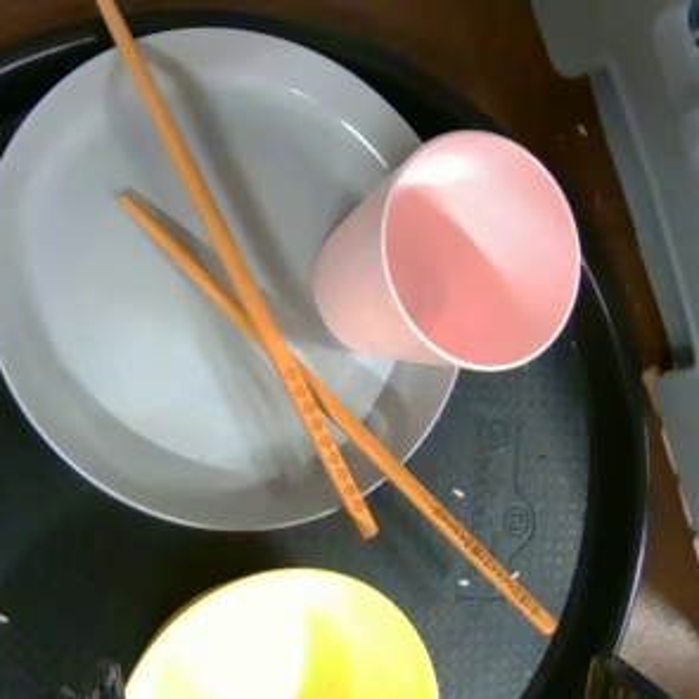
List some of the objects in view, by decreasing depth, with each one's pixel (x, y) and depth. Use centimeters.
1. wooden chopstick: [463, 541]; 30.8 cm
2. pink cup: [467, 257]; 29.6 cm

